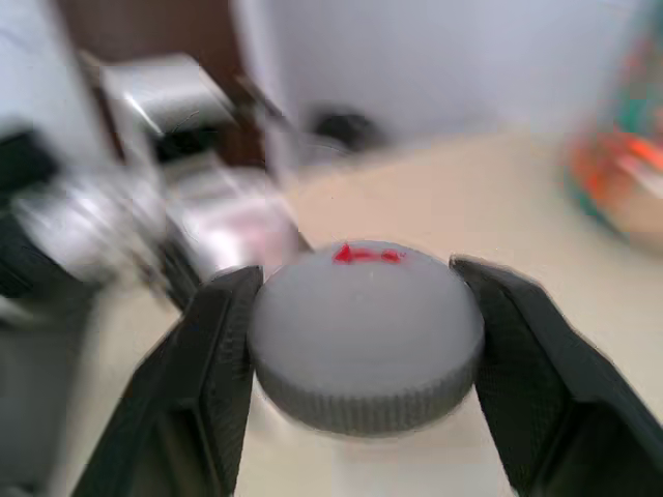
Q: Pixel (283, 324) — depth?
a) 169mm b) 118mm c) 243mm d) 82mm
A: d
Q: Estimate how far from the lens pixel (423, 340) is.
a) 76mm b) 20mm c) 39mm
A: a
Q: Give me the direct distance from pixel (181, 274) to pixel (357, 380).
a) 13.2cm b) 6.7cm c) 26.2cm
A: a
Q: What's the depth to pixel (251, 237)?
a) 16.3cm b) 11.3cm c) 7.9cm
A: a
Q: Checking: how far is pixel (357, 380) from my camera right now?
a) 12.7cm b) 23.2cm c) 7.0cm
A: c
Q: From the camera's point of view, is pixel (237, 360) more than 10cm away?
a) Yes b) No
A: b
